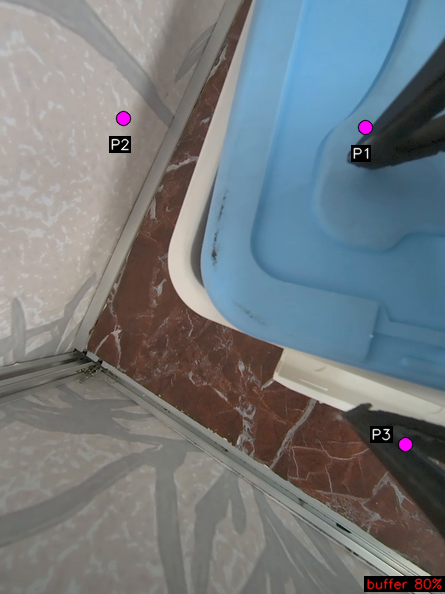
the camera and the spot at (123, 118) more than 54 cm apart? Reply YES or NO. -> NO
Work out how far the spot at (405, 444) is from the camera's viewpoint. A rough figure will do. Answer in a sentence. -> The distance between the lens and the spot at (405, 444) is 8 cm.
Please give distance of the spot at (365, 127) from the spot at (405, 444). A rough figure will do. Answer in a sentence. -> The direct distance between the spot at (365, 127) and the spot at (405, 444) works out to 12 cm.
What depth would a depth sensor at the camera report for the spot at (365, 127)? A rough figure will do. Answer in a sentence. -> The distance from the camera to the spot at (365, 127) is 10 cm.
